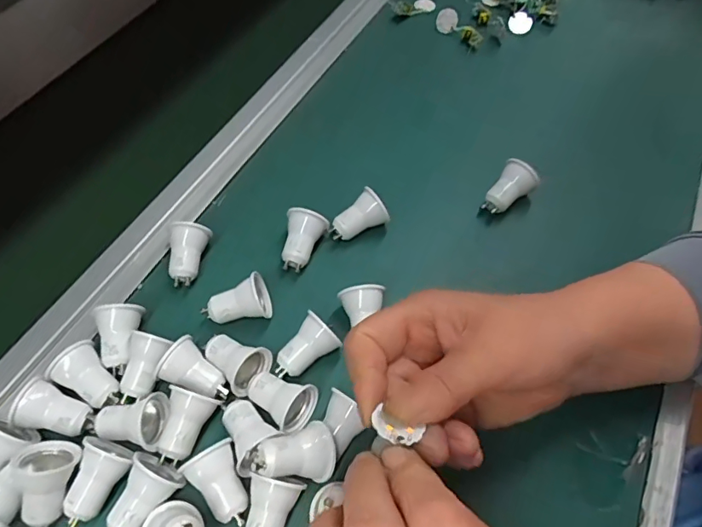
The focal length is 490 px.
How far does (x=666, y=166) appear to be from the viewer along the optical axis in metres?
0.66

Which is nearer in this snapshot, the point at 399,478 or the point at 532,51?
the point at 399,478

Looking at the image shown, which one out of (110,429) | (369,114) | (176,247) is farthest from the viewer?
(369,114)

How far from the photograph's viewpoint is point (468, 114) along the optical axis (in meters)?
0.65

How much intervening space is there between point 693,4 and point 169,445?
2.306ft

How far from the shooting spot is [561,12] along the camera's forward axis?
1.801ft

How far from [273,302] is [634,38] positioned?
51.6 cm

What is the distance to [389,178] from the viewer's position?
76.2 centimetres

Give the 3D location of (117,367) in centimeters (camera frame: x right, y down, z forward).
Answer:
(-15.8, 7.0, 32.8)

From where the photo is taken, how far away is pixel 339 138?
725mm

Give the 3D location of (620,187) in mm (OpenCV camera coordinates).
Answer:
(381, -108, 690)

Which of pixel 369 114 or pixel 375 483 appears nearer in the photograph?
pixel 375 483

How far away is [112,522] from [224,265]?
0.613ft

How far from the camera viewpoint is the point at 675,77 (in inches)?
22.25

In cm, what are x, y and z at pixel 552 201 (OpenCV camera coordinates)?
(29.7, -9.1, 72.0)

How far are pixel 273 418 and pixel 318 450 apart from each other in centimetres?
4.1

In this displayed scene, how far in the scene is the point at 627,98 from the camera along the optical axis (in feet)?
1.93

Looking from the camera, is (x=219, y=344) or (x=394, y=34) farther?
(x=394, y=34)

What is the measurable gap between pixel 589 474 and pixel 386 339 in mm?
169

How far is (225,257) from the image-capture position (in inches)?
15.44

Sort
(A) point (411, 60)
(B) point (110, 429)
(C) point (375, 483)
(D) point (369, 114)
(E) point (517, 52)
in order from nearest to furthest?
(C) point (375, 483) → (B) point (110, 429) → (E) point (517, 52) → (A) point (411, 60) → (D) point (369, 114)

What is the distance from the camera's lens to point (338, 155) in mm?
741
